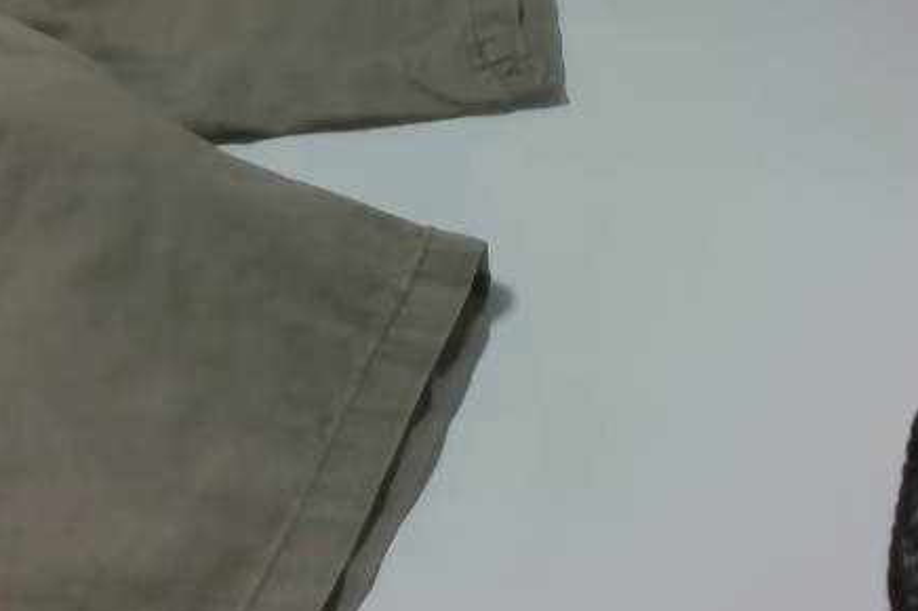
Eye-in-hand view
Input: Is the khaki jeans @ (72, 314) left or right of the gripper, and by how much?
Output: 0.100 metres left
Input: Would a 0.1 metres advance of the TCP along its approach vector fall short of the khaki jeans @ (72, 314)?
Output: Yes
